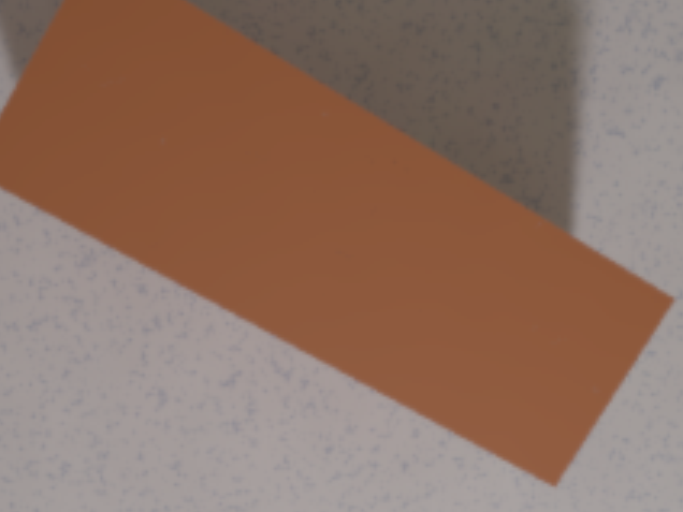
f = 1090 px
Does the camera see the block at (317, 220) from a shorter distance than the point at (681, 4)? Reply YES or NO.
YES
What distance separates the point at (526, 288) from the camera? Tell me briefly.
That's 238 mm.
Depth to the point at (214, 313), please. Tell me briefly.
Its depth is about 310 mm.
